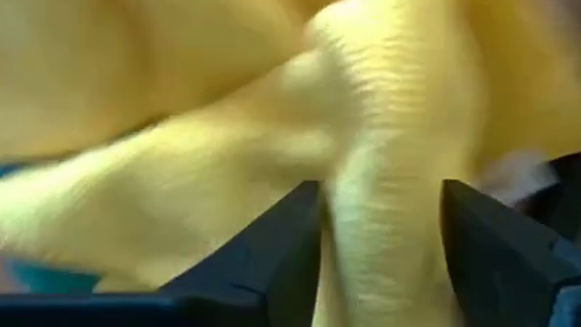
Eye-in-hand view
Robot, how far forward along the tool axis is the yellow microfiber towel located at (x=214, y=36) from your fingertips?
28 mm or so.
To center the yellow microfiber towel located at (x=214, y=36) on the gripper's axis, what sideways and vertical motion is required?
Move the gripper 46 mm to the left and 34 mm up.
